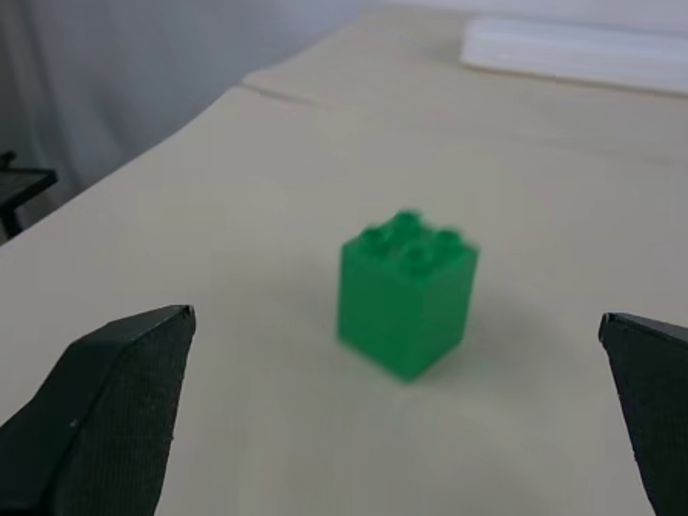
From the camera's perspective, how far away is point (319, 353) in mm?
195

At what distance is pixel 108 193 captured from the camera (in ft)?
0.97

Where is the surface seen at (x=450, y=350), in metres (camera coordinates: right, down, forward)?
(0.035, 0.030, 0.197)

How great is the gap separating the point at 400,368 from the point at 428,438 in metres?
0.03

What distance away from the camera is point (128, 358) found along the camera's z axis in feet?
0.25

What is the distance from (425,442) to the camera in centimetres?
16.2

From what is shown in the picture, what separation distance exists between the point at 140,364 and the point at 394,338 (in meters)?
0.11

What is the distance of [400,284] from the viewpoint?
0.579 feet

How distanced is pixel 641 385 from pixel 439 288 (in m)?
0.09

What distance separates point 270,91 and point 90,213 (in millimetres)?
208

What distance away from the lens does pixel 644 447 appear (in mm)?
85

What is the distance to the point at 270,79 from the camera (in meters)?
0.48

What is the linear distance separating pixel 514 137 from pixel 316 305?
0.22m

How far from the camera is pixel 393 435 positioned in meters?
0.17

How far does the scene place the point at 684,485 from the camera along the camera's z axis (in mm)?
75

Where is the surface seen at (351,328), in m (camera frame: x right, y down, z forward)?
(0.003, 0.023, 0.197)

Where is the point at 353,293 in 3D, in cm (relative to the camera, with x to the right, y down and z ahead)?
(0.3, 1.1, 19.2)
